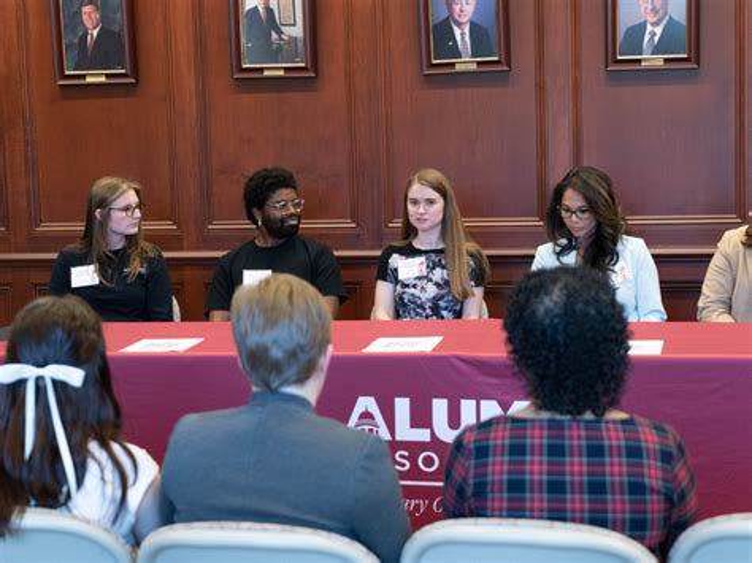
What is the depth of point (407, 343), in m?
3.479
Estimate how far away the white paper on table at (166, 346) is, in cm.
362.1
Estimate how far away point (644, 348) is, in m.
3.320
